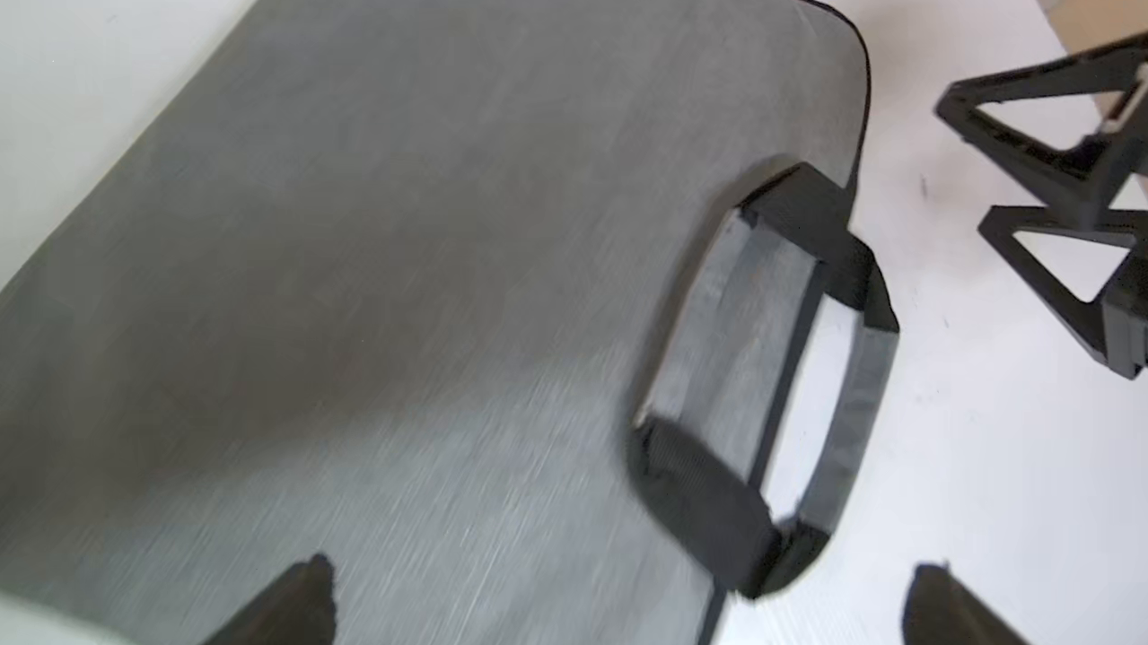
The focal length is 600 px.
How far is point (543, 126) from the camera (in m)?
0.289
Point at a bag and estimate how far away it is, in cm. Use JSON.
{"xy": [473, 216], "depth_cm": 27.0}
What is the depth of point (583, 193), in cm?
28.5
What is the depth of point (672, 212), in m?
0.292
